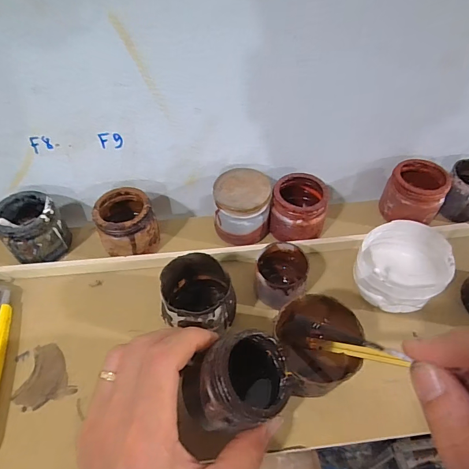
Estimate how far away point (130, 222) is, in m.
0.328
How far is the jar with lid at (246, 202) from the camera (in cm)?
36.2
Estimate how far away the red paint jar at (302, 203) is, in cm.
36.4
